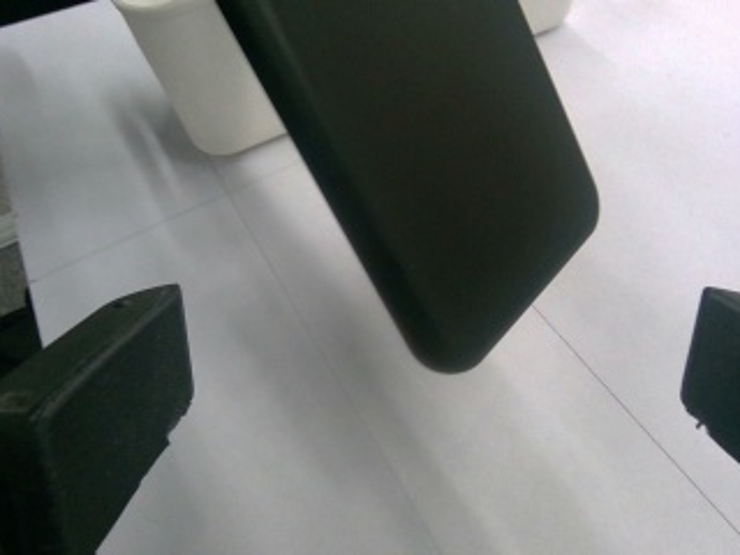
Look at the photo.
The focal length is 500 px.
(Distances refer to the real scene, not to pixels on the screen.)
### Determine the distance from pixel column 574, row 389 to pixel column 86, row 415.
I get 0.187 meters.

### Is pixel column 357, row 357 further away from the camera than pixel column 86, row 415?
Yes

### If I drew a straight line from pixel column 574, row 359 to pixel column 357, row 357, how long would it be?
It's about 0.093 meters.

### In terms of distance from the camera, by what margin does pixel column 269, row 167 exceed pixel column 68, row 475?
About 0.228 meters.

